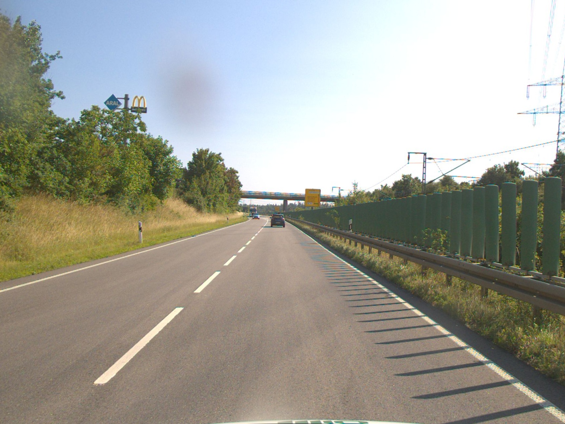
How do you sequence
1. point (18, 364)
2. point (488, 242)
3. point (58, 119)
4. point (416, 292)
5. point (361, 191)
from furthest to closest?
point (361, 191) > point (58, 119) > point (416, 292) > point (488, 242) > point (18, 364)

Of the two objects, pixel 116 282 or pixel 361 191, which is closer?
pixel 116 282

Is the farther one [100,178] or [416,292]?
[100,178]

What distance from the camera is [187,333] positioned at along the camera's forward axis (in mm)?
7561

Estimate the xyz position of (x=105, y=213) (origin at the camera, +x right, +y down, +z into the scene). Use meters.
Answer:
(-10.80, 0.09, 34.99)

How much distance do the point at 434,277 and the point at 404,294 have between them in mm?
2350

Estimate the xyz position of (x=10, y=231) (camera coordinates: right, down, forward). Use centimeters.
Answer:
(-955, 64, 2016)

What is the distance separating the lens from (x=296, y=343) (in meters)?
6.87

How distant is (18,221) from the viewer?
21.7 m

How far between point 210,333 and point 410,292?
5.38 meters

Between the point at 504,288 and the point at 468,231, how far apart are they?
2748mm

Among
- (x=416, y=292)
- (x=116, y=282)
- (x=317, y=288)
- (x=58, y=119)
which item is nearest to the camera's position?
(x=416, y=292)

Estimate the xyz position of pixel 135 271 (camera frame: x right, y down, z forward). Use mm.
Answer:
(-4074, 1562, 15860)

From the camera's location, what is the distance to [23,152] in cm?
2206

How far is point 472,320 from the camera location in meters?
8.27

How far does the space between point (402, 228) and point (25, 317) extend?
10.3 metres

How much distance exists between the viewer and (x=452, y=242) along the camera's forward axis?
11198 millimetres

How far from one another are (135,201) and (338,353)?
123ft

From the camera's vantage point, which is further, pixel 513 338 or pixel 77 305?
pixel 77 305

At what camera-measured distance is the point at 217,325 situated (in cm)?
808

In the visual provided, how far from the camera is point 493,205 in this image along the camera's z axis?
30.3ft

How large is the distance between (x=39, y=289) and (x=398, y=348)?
8.33m

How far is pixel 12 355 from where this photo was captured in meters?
6.30
